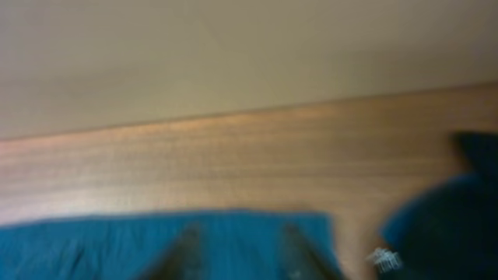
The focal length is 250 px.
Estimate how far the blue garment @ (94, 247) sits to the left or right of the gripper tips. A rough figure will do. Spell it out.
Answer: Left: seven inches.
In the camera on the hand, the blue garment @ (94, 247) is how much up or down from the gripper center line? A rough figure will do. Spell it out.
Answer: Down: seven inches.
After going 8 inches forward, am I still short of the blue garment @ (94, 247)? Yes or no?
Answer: No.
